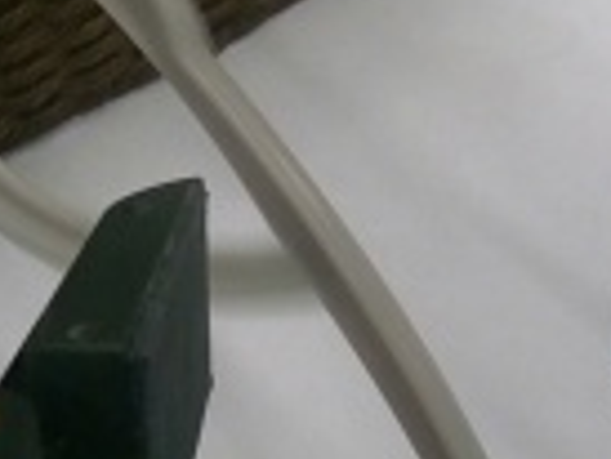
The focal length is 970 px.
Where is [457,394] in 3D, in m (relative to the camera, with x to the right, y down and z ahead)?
(0.046, 0.050, 0.295)

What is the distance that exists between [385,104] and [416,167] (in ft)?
0.108

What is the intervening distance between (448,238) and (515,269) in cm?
2.5

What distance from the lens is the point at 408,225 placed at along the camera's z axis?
33.5 centimetres

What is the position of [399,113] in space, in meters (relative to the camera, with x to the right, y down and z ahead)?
(0.036, -0.044, 0.366)

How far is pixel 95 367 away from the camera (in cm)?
7.2

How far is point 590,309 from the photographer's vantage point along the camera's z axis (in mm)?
311

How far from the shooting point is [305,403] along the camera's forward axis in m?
0.297

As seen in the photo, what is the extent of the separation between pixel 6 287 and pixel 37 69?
0.254 ft

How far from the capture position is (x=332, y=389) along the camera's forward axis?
300 millimetres

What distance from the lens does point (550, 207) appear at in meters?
0.336

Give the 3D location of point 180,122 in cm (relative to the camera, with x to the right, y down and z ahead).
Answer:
(-4.7, -4.1, 36.9)

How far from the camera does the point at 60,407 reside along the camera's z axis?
73 mm

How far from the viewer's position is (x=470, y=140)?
356mm

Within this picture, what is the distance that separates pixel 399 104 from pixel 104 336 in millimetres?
304

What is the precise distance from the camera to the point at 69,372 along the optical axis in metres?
0.073
